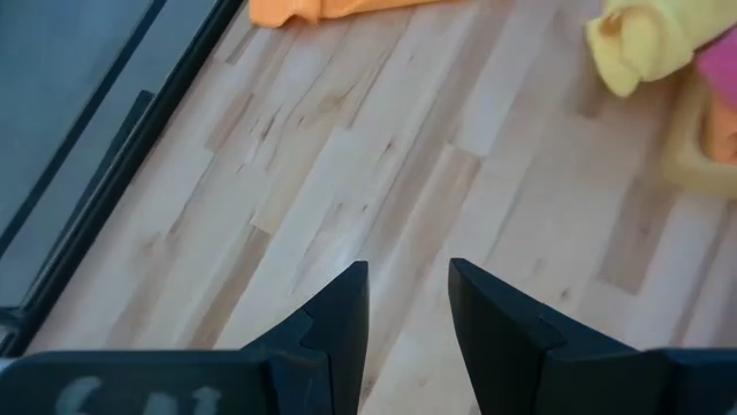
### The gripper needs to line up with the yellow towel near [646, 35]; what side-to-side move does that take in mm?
212 millimetres to the right.

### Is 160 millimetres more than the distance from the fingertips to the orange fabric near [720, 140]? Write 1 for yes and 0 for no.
0

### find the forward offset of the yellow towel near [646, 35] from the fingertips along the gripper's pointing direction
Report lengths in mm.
234 millimetres.

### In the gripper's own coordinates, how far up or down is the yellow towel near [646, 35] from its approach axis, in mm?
88 millimetres up.

